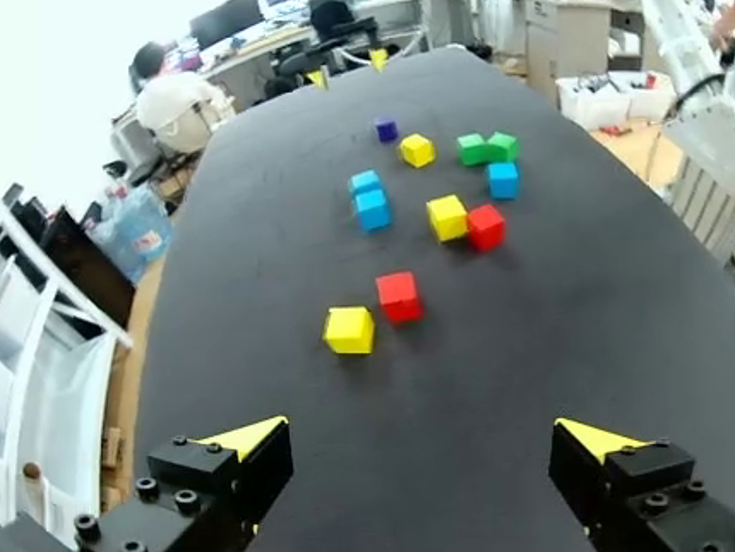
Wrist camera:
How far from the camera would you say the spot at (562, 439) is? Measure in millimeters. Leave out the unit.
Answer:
86
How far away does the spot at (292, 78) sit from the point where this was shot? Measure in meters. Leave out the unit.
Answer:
2.08
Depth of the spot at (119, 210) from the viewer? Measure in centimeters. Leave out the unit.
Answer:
175
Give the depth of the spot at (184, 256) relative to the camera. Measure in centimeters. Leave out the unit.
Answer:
51
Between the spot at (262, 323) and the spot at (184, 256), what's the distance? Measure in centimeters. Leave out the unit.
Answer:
23
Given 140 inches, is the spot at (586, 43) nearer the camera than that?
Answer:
yep
